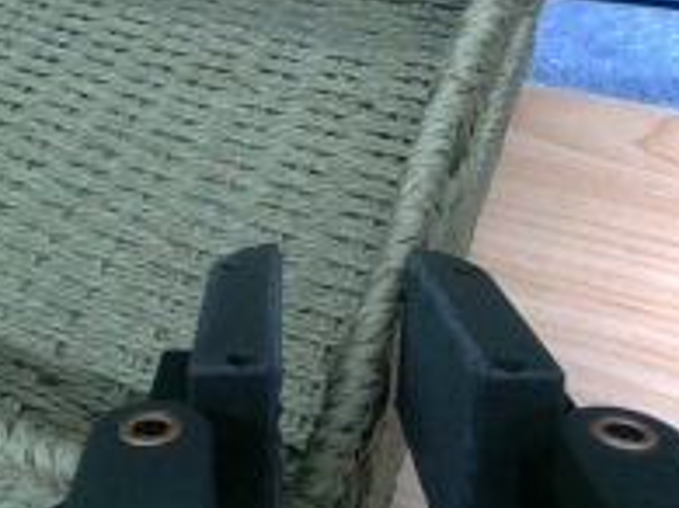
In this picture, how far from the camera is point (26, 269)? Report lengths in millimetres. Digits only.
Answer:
247
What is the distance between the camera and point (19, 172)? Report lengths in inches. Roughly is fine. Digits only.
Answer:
11
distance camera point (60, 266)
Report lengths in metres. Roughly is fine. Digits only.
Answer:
0.25
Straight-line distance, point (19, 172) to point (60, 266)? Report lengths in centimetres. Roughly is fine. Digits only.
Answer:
5
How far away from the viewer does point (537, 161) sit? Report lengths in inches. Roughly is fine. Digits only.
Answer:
11
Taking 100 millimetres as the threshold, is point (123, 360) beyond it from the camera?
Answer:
Yep.
